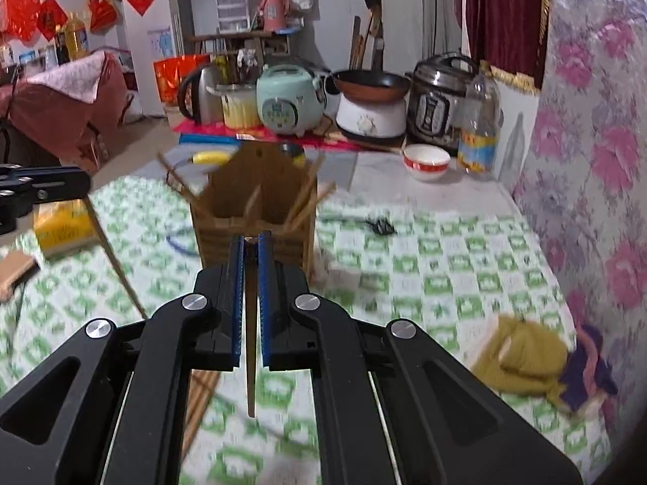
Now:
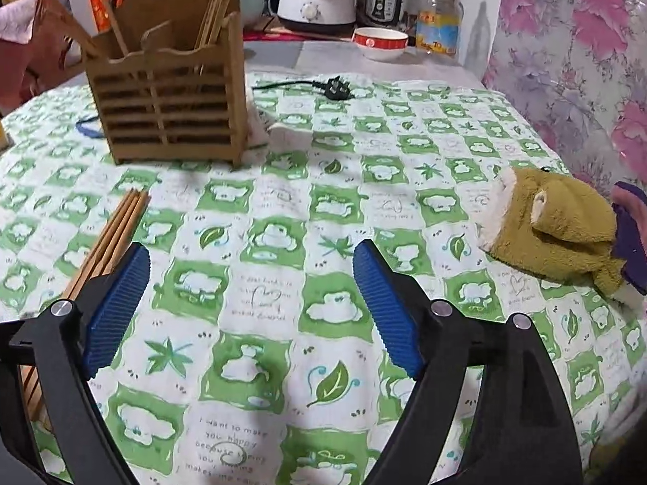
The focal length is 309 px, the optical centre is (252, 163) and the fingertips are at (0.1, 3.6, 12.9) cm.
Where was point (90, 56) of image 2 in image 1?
[198, 214]
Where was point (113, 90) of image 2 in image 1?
[216, 241]
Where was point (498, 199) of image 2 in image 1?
[484, 335]
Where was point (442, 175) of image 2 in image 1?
[449, 314]
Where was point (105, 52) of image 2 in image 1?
[209, 210]
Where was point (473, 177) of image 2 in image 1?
[473, 314]
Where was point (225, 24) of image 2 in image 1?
[309, 212]
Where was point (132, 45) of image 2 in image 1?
[232, 207]
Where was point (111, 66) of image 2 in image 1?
[217, 228]
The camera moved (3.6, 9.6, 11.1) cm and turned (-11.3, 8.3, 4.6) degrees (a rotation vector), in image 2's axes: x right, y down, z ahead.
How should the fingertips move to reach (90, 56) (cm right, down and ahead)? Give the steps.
In image 1: (198, 214)
Lens distortion: too large to triangulate
Estimated depth ≈ 24.9 cm
Right of the camera ≈ -15.2 cm
Down from the camera ≈ -10.1 cm
From the fingertips = (right, down, depth) − fingertips = (-15.2, -10.1, 24.9) − (0.1, 3.6, 12.9) = (-15.3, -13.7, 12.0) cm
Between the fingers? no
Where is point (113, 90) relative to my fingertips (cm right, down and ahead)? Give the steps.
In image 1: (216, 241)
Lens distortion: too large to triangulate
Estimated depth ≈ 26.8 cm
Right of the camera ≈ -13.2 cm
Down from the camera ≈ -7.0 cm
From the fingertips = (right, down, depth) − fingertips = (-13.2, -7.0, 26.8) − (0.1, 3.6, 12.9) = (-13.3, -10.6, 13.9) cm
Between the fingers? no
